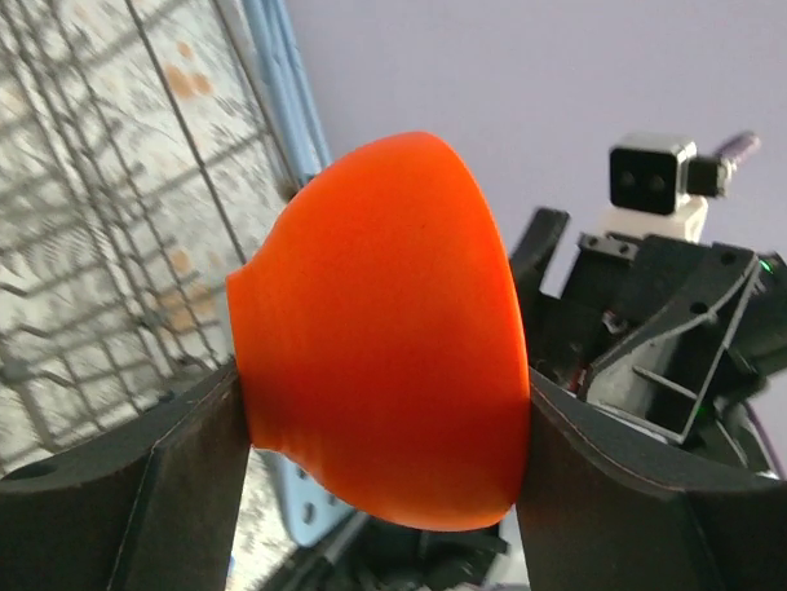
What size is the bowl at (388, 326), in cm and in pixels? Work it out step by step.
True span ≈ 8.7 cm
Opposite edges: (345, 157), (413, 526)
Apparent span = √((413 - 345)² + (526 - 157)²) = 375 px
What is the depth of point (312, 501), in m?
0.531
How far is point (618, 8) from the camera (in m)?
0.691
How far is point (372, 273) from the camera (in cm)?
11.9
